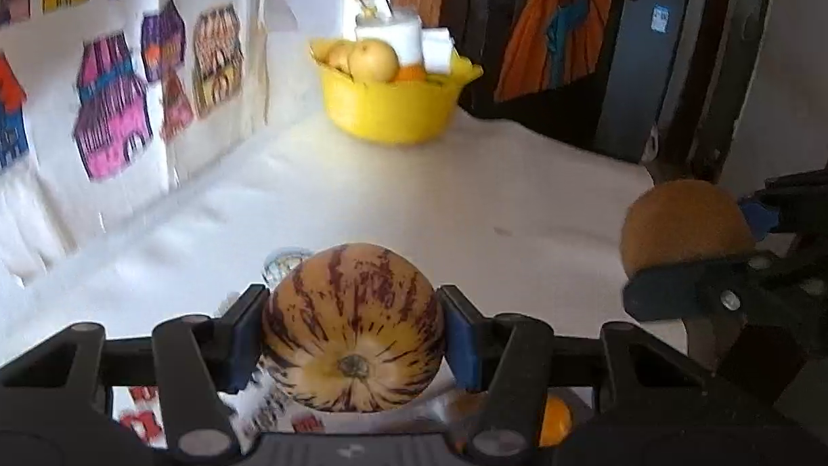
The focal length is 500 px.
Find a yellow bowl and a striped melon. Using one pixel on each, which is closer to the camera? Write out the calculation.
Yellow bowl: at (401, 113), depth ≈ 57.8 cm
Striped melon: at (353, 324), depth ≈ 11.9 cm
Comparison: 11.9 < 57.8
Closer to the camera: striped melon
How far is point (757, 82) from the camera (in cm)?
123.7
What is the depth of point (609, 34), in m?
1.372
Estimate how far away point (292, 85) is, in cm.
63.8
